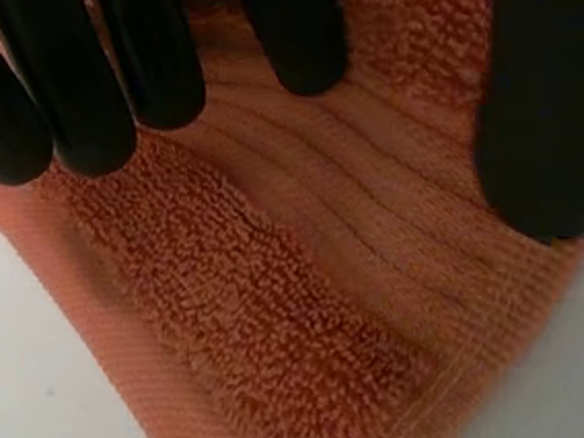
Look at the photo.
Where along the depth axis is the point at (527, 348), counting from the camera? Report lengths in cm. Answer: About 11.1 cm from the camera.
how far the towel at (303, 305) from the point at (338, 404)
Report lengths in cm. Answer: My estimate is 1.8 cm.
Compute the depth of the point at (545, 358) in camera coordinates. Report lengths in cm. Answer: 11.0 cm or so.
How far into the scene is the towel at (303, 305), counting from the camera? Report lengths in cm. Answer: 12.9 cm from the camera.
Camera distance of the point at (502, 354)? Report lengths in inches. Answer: That's 4.3 in.
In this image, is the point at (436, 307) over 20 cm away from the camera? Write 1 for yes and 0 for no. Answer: 0
